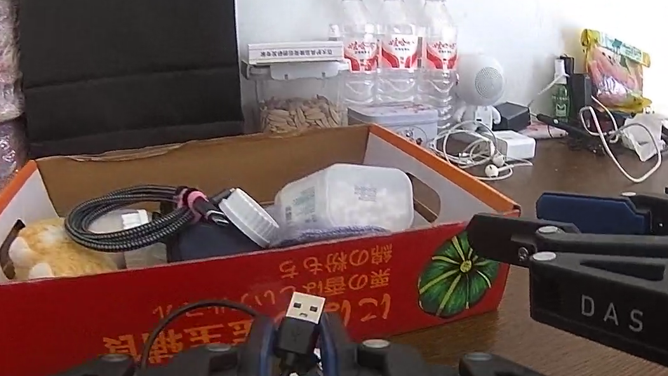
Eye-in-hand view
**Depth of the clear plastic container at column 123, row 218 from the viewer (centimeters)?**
28.4 cm.

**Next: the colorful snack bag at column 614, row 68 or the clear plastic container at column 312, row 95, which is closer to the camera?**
The clear plastic container.

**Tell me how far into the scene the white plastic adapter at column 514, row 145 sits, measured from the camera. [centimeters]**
56.6 cm.

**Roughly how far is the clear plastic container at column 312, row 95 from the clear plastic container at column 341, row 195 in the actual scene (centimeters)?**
29.6 cm.

